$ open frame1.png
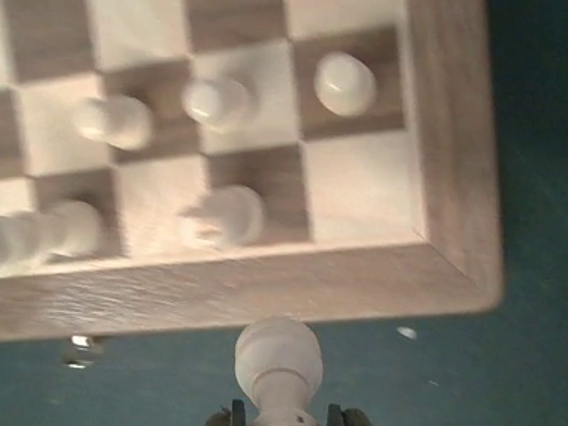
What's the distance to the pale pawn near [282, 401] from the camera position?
Maybe 0.093 metres.
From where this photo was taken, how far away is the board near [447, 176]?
0.169 metres.
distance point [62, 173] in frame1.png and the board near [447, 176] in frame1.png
Looks like 0.121 metres.
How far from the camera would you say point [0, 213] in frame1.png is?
Close to 0.196 metres.
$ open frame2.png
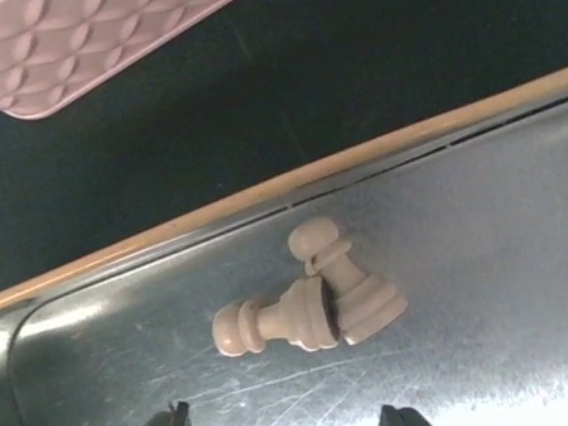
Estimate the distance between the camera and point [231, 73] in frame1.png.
0.177 metres.
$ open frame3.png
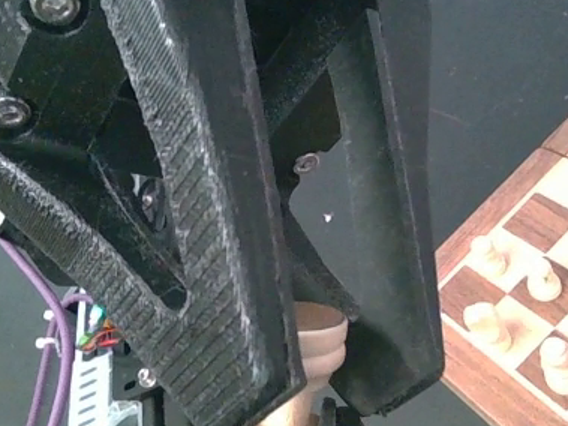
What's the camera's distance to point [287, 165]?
I'd estimate 0.131 metres.
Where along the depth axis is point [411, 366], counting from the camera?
Point [411, 366] sits about 0.084 metres away.
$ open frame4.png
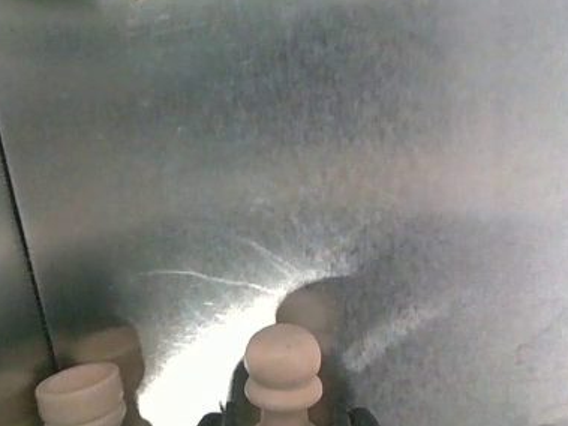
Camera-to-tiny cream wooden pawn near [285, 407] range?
Approximately 0.084 metres.
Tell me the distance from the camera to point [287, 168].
Estimated at 0.090 metres.
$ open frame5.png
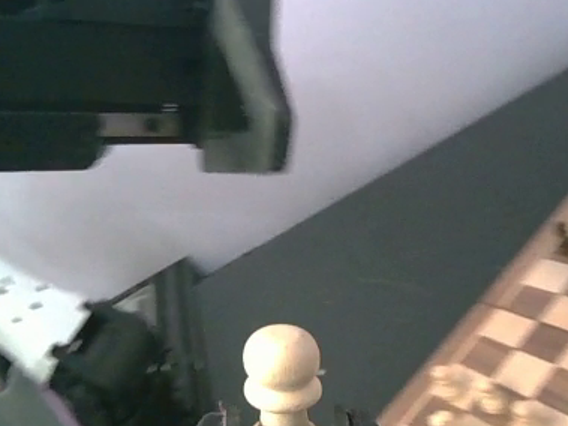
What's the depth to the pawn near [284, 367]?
0.082 metres.
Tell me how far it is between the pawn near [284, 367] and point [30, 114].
~0.138 metres
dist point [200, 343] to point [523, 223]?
~0.355 metres
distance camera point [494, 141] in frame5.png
The camera is 0.679 metres from point [494, 141] in frame5.png.
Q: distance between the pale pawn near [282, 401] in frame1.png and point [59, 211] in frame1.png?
I get 0.116 metres.
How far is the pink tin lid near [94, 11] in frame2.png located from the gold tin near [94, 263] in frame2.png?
Somewhere around 0.056 metres.
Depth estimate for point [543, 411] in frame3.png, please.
I'd estimate 0.275 metres.
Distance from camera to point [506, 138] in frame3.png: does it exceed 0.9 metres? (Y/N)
N
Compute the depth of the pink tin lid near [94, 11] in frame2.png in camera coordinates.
Approximately 0.118 metres.
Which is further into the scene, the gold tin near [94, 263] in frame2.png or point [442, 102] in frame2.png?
Point [442, 102] in frame2.png is the farther one.
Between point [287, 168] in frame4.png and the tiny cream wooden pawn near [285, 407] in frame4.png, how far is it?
0.035 metres or so.
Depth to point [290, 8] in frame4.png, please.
Approximately 0.085 metres.
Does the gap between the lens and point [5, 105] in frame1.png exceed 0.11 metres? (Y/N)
Y
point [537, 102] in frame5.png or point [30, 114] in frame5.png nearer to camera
That would be point [30, 114] in frame5.png.
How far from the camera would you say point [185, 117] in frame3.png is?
Approximately 0.069 metres.
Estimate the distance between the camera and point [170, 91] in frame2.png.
It's 0.147 metres away.
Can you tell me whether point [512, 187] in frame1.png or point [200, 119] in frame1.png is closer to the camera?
Point [200, 119] in frame1.png, by the look of it.
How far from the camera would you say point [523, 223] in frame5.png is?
0.548 metres from the camera.
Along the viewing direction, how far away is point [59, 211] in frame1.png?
Estimated at 0.181 metres.
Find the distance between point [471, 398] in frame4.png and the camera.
It's about 0.094 metres away.
